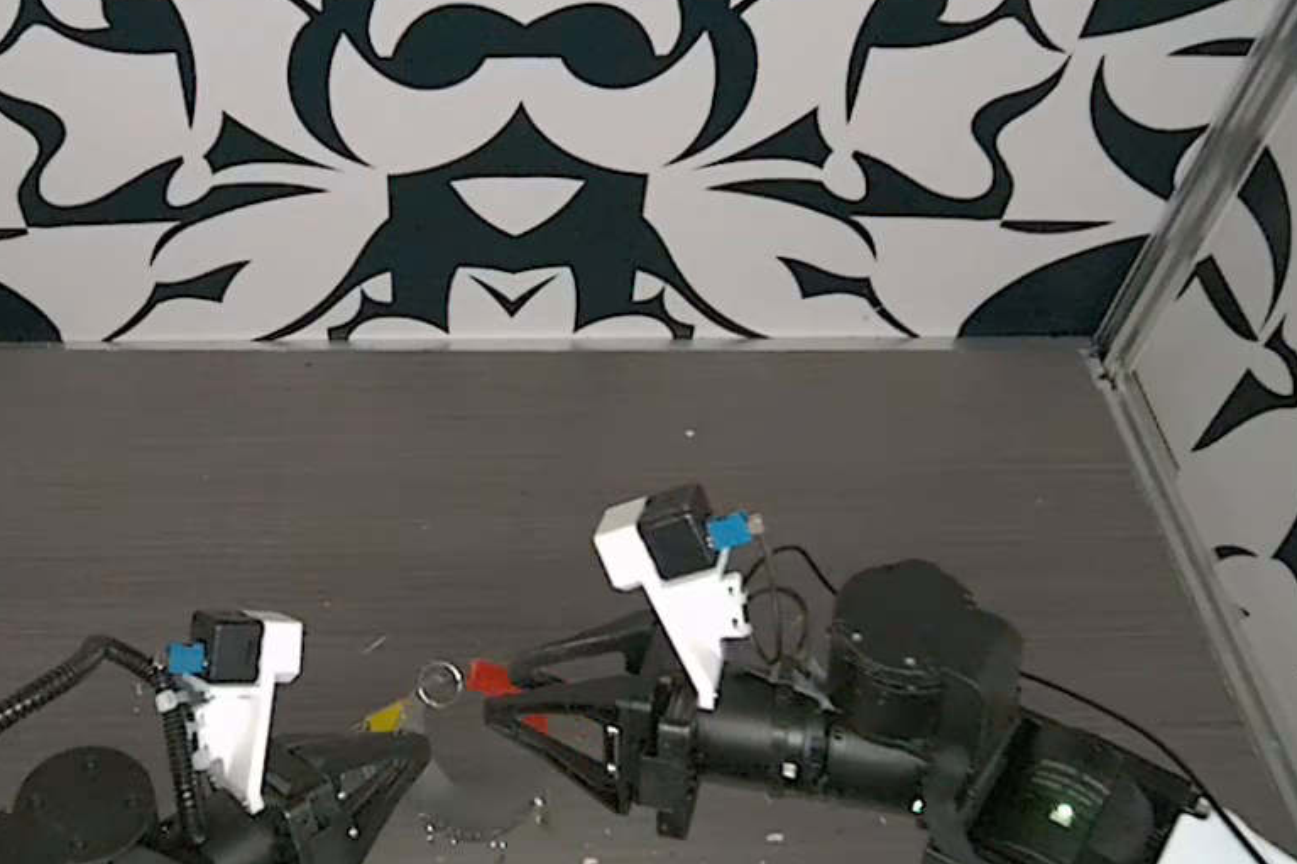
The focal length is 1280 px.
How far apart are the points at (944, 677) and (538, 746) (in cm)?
19.0
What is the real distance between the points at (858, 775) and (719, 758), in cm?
5.8
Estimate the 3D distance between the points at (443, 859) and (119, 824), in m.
0.441
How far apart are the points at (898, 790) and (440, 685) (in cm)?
23.9
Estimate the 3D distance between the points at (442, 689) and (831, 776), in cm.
21.2
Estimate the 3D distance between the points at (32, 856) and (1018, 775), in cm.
40.0
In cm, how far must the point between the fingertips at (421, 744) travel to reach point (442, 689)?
3.1
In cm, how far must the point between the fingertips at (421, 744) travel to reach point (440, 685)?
3.3
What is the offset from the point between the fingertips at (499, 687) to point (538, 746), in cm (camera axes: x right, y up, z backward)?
1.7, -2.4, 2.3
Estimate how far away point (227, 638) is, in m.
0.602
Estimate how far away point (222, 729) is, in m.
0.605
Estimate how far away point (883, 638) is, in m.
0.492
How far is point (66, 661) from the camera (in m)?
0.488
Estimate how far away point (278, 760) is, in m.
0.623
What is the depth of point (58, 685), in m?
0.479
